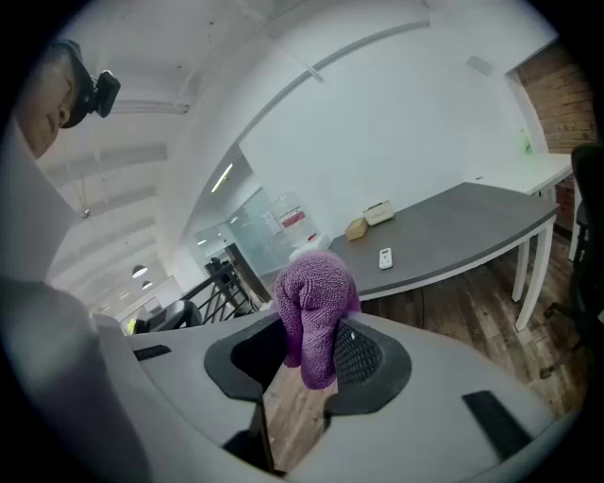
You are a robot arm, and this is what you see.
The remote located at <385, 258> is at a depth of 52.0 centimeters.
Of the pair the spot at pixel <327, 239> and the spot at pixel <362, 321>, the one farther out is the spot at pixel <327, 239>.
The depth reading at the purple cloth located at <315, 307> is 8.1 centimeters.
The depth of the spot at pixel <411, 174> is 80.5 centimeters.
